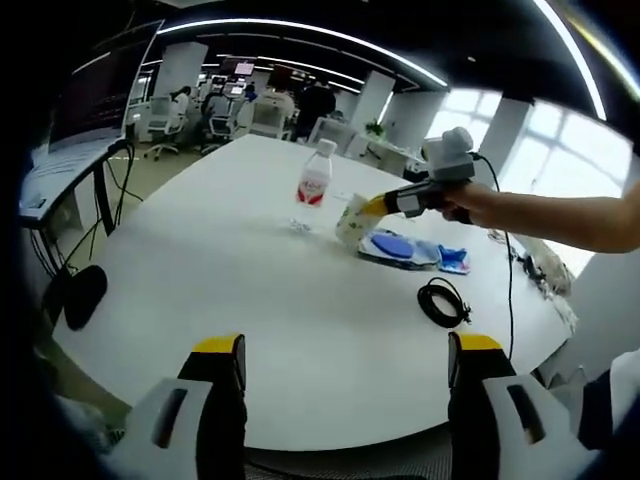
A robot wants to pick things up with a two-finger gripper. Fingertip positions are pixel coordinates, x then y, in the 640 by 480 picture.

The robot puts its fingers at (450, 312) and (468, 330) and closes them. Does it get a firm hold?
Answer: Yes

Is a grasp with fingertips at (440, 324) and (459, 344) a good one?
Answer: No

